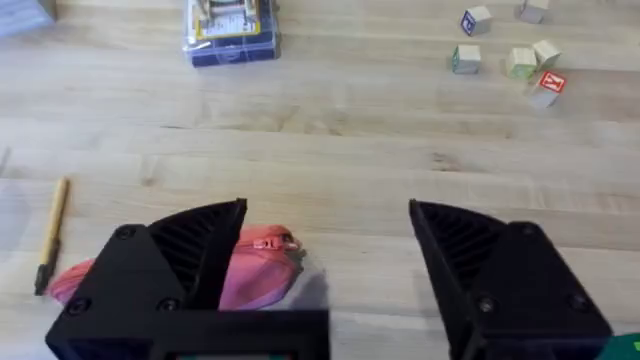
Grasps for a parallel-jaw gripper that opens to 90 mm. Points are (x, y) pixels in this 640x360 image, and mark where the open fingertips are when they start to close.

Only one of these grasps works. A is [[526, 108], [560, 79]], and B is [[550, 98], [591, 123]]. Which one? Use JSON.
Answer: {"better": "A", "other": "finger_hits_object"}

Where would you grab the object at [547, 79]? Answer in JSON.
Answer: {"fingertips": [[526, 83], [561, 103]]}

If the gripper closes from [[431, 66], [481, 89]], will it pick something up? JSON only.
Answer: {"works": false, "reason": "slips"}

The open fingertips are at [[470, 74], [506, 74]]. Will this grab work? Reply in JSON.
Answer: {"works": false, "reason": "finger_hits_object"}

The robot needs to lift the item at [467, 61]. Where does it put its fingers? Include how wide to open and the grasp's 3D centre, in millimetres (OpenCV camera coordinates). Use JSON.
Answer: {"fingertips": [[438, 55], [487, 78]], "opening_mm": 78, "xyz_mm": [202, -158, 536]}

